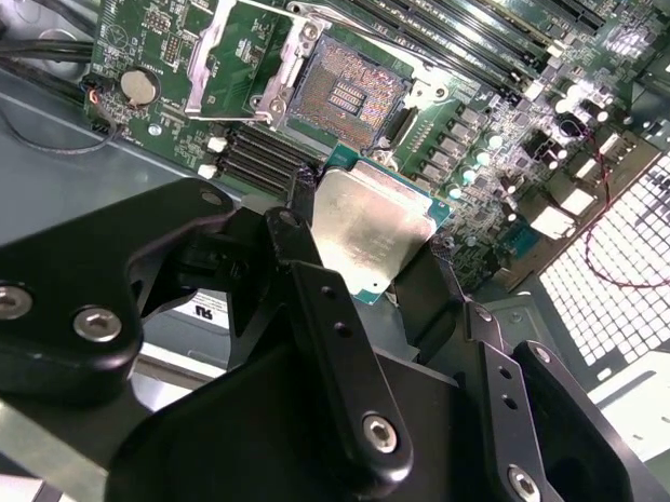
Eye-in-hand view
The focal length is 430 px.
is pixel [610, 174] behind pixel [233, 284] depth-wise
yes

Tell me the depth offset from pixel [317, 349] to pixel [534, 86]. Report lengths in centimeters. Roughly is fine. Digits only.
17

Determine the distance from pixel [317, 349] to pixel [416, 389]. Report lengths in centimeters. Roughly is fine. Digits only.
3

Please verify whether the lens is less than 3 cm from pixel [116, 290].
no

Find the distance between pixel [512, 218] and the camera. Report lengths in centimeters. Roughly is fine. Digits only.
29

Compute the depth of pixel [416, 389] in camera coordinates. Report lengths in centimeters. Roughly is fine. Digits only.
9

